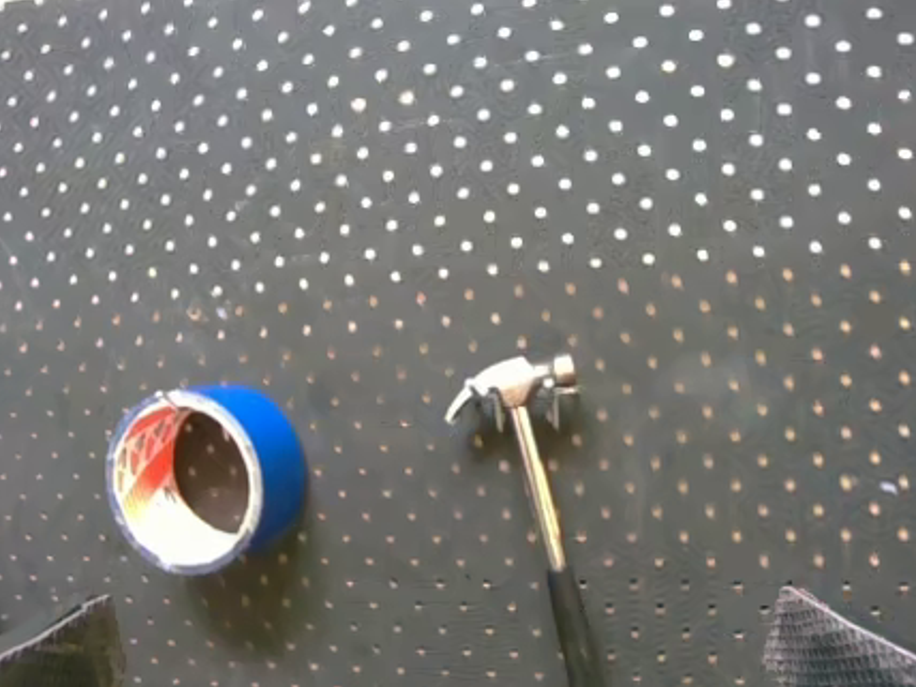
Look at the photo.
required lateral move for the blue tape roll located at x=206, y=478 = left
lateral gap to the hammer located at x=538, y=521 (centimetres) = right 4.3
axial distance tip to the blue tape roll located at x=206, y=478 (centimetres) = 25.6
depth to the hammer located at x=538, y=521 (centimetres) = 36.0
